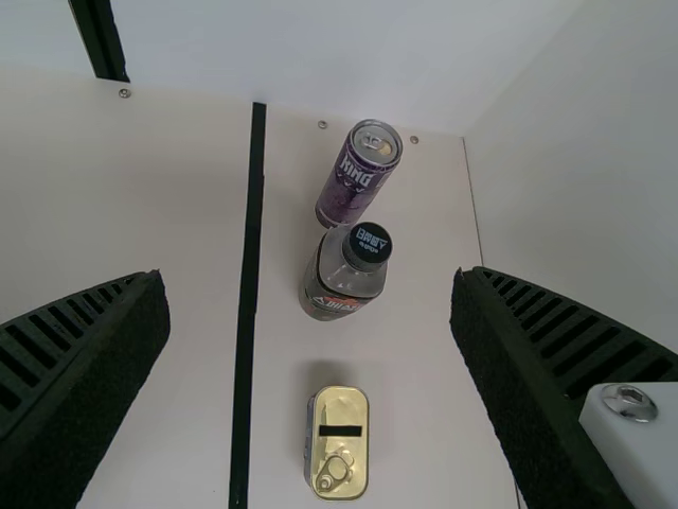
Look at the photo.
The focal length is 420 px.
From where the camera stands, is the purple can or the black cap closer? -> the black cap
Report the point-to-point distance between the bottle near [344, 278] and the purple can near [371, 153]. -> 12.5 cm
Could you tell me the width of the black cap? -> 4.1 cm
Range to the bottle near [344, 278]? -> 36.7 cm
